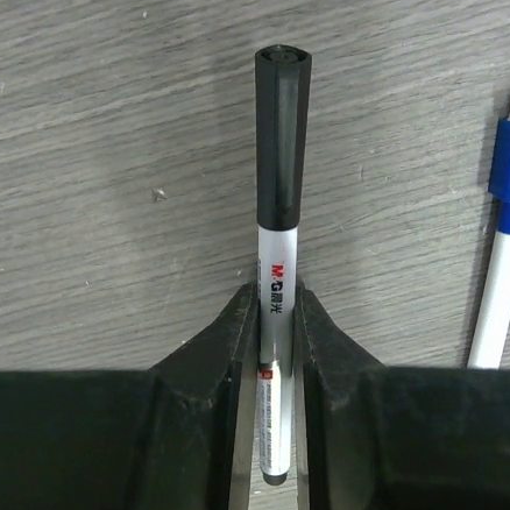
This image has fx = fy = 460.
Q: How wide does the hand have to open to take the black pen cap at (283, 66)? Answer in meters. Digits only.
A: 0.011
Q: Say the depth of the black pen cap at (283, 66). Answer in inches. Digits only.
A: 3.7
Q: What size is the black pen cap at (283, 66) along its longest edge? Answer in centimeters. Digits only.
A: 4.2
